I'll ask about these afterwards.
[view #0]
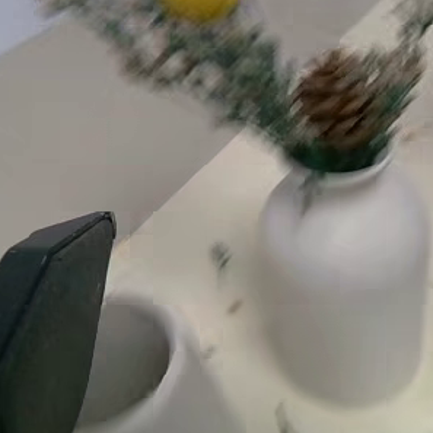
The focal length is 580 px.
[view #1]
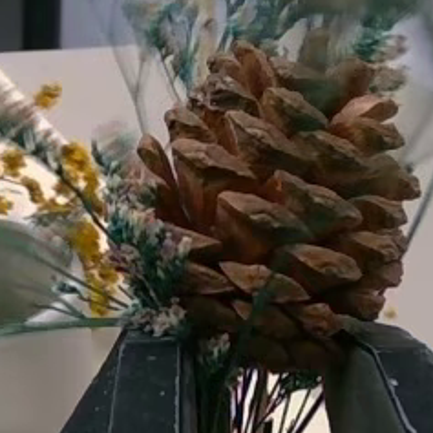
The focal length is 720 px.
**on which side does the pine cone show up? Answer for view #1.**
right

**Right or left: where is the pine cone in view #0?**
right

